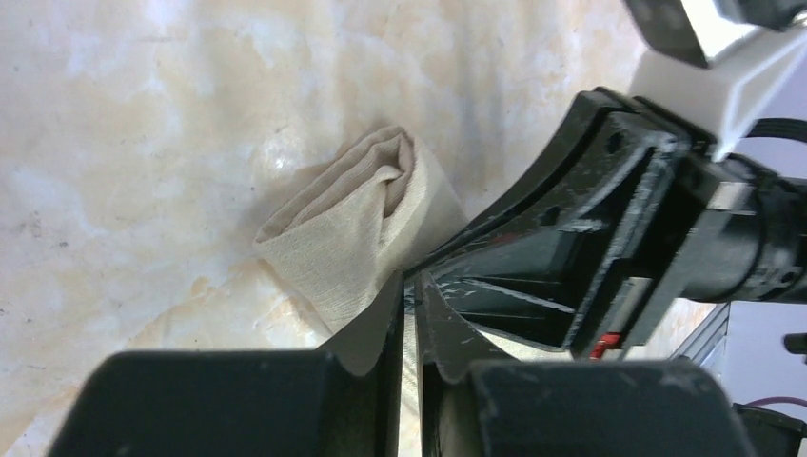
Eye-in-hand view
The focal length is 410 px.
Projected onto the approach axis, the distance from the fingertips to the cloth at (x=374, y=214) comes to 1.1 inches.
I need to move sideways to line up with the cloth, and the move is 0.6 inches left.
